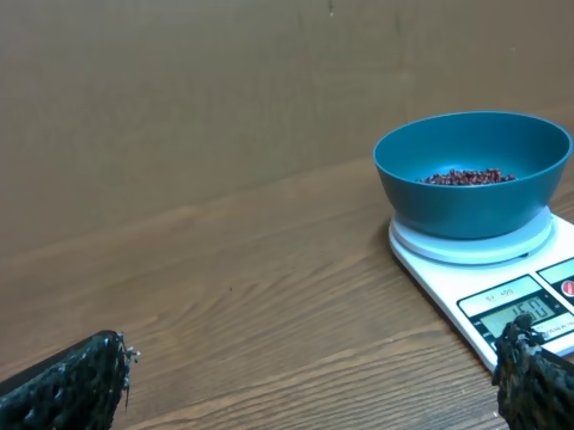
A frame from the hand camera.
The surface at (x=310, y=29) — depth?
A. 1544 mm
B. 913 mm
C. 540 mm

C.

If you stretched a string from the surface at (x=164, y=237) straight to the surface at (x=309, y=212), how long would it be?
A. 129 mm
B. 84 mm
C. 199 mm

C.

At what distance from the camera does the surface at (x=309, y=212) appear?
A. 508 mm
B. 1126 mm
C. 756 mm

A.

